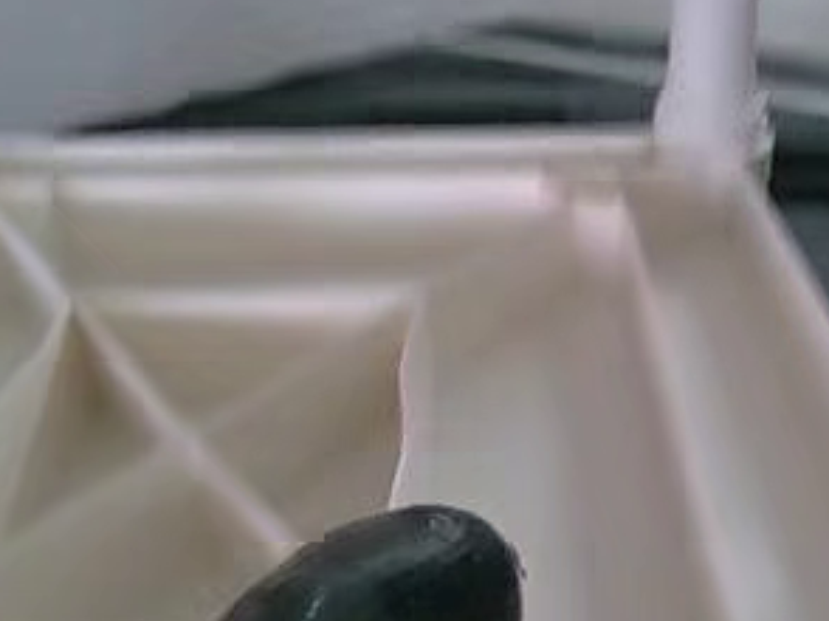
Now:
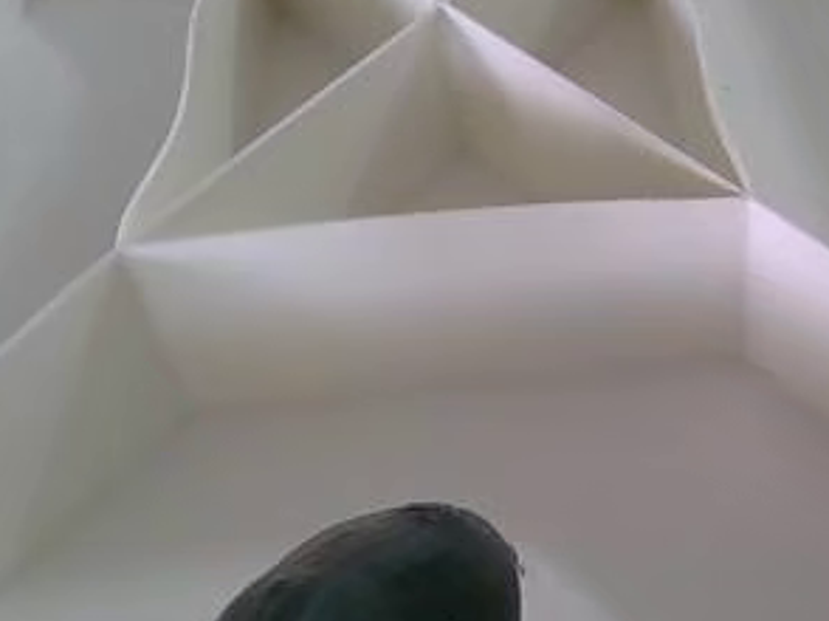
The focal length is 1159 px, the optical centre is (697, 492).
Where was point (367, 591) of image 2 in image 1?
on the gripper
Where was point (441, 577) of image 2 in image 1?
on the gripper
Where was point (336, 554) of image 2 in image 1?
on the gripper
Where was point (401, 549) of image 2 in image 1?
on the gripper
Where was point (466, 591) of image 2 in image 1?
on the gripper
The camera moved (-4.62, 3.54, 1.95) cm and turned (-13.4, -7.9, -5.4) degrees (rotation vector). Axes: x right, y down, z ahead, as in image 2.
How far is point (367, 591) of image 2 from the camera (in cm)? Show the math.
Match in image 1: it moves with the camera, so can't triangulate
Depth ≈ 7.8 cm
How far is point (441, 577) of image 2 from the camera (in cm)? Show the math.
Match in image 1: it moves with the camera, so can't triangulate
Depth ≈ 8.7 cm
